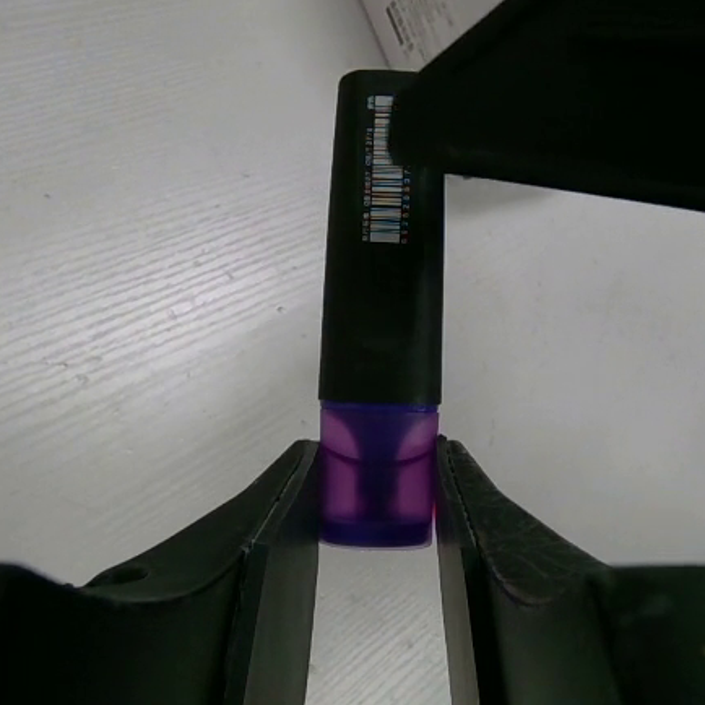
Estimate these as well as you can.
How wide is the marker at (385, 239), for grasping purposes? I need it in inches. No need to be exact. Reply in plain English. About 1 in across.
How far away does the marker at (385, 239) sit from the point where this was shot? I need it in inches. No need to be exact. Reply in plain English. 5 in or so.
